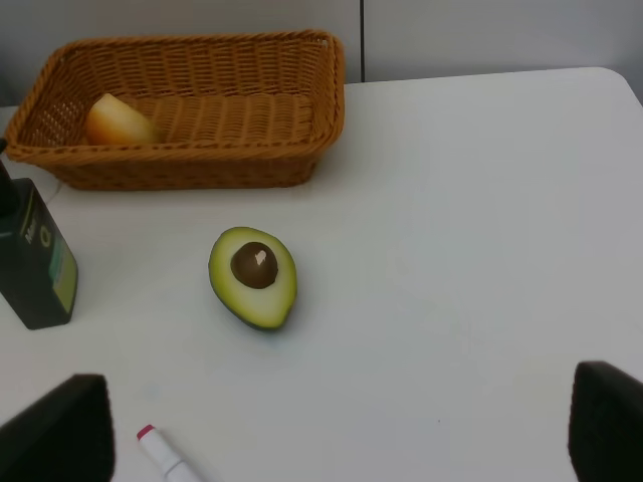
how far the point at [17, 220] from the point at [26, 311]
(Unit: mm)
Best guess: 82 mm.
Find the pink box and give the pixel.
No pink box in view, so I can't say.
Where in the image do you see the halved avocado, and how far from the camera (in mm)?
[254, 276], 440 mm
